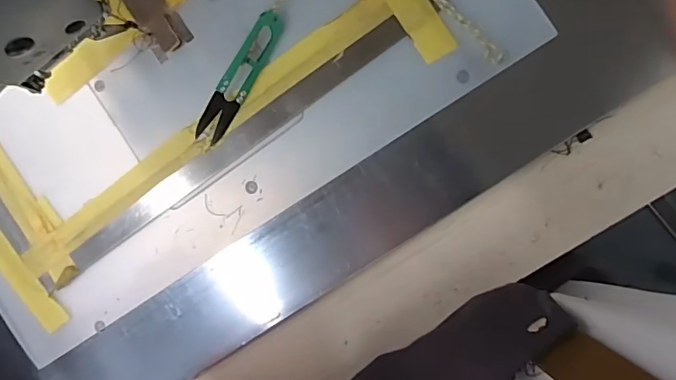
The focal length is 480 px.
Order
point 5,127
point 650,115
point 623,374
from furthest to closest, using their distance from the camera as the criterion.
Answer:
1. point 5,127
2. point 650,115
3. point 623,374

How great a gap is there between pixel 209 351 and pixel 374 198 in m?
0.18

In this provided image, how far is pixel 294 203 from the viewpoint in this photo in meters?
0.37

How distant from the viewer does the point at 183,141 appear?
37.1 cm

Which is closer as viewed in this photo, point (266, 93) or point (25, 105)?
point (266, 93)

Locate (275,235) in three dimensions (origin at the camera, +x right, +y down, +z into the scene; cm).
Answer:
(-4.9, 3.5, 37.1)

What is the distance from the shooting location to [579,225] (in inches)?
13.53

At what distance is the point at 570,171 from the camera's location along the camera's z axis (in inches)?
13.51

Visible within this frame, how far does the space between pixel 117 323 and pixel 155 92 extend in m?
0.19

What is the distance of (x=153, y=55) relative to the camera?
0.37 meters

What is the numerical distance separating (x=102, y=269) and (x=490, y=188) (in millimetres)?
314

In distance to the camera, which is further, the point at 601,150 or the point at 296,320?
the point at 296,320

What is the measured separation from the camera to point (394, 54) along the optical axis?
0.35 metres

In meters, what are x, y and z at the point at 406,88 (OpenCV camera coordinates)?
(0.050, -0.074, 0.349)

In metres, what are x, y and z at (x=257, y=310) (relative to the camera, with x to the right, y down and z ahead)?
(-0.064, 0.096, 0.379)

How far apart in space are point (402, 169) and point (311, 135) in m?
0.07

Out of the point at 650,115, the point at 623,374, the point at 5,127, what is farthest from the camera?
the point at 5,127

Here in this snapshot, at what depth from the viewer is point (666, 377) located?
8.40 inches

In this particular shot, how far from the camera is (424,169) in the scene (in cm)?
35.2

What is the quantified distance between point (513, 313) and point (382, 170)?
0.436ft

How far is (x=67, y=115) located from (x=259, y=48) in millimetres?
297

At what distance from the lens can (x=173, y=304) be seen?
0.38 m

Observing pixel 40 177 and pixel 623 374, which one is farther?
pixel 40 177
